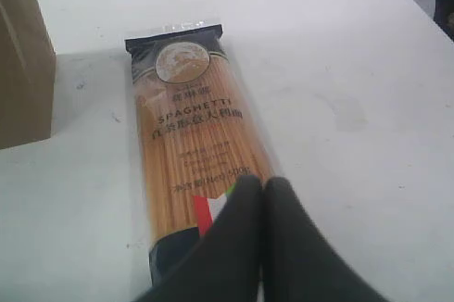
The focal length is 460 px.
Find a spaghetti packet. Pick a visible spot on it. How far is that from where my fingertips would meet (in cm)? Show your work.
Where the fingertips would meet: at (262, 210), depth ≈ 12.0 cm
Spaghetti packet: at (191, 137), depth ≈ 33.6 cm
Ahead = object depth - fingertip depth = 33.6 - 12.0 = 21.6 cm
Right of the fingertips ≈ -5.3 cm
Down from the fingertips ≈ 0.4 cm
Total distance = √(ahead² + right² + down²) = √(21.6² + (-5.3)² + 0.4²) = 22.2 cm
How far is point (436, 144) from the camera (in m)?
0.36
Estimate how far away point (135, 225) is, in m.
0.31
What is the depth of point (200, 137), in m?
0.34
